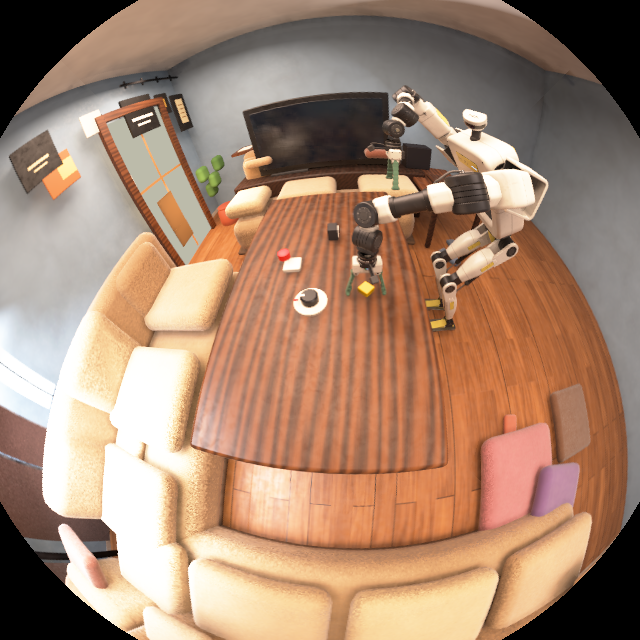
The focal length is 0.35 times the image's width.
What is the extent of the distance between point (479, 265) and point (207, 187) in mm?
3210

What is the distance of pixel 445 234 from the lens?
2180 mm

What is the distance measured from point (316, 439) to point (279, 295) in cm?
57.2

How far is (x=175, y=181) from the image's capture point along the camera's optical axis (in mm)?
1983

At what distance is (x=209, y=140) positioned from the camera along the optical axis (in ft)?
7.498

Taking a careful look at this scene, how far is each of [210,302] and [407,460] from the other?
4.404ft

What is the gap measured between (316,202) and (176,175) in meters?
2.179

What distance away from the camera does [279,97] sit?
183.3cm

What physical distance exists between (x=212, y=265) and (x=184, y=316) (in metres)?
0.446

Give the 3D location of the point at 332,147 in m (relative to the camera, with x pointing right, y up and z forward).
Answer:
(0.135, 1.864, 1.890)

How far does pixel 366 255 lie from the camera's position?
71.7 cm

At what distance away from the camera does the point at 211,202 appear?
10.149 feet

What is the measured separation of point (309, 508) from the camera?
1.003 metres

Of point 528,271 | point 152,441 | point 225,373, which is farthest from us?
point 528,271

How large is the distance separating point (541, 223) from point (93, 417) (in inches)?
221.44

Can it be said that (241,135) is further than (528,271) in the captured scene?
Yes

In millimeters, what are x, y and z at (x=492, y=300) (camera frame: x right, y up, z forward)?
(1597, 180, 1615)

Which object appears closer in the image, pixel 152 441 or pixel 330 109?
pixel 152 441

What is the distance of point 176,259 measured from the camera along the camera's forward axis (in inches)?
86.59

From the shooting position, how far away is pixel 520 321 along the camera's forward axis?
144.7cm

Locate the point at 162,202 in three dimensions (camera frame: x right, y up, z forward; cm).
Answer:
(-180.9, 134.9, 184.2)

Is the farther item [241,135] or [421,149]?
[241,135]

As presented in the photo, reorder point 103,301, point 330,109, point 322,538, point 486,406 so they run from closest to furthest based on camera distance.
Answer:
point 322,538 → point 103,301 → point 486,406 → point 330,109
